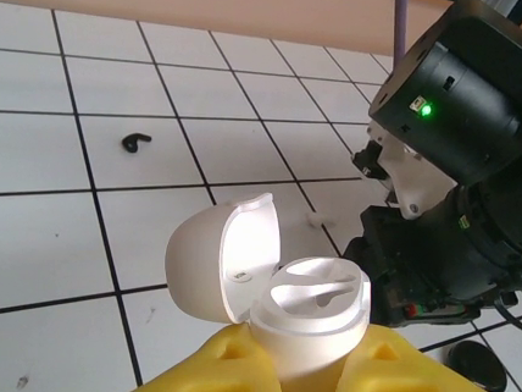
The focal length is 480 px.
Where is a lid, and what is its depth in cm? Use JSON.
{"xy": [222, 260], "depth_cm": 8.2}
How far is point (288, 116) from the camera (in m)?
0.585
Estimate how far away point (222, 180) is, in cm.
46.1
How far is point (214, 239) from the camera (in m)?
0.083
